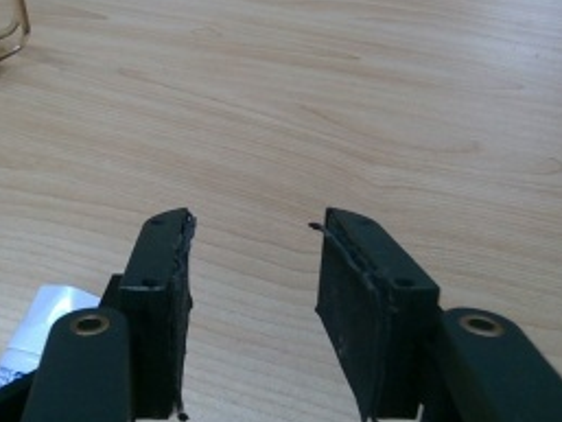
1. For this photo, is the spot at pixel (3, 329) or the spot at pixel (71, 145) closer to the camera?
[A] the spot at pixel (71, 145)
[B] the spot at pixel (3, 329)
B
2. Camera distance of the spot at pixel (361, 31)?
[A] 91.7 cm
[B] 65.4 cm
[C] 33.2 cm
[D] 46.6 cm
C
3. From where this photo was taken, how far away is the spot at pixel (248, 191)?
[A] 13.3 cm
[B] 42.3 cm
[C] 23.7 cm
[D] 7.4 cm
C
4. Estimate depth: the spot at pixel (447, 388).
[A] 14.1 cm
[B] 1.7 cm
[C] 7.0 cm
[D] 3.4 cm
C
5. Nearer to camera: the spot at pixel (31, 44), or the spot at pixel (119, 180)?
[A] the spot at pixel (119, 180)
[B] the spot at pixel (31, 44)
A
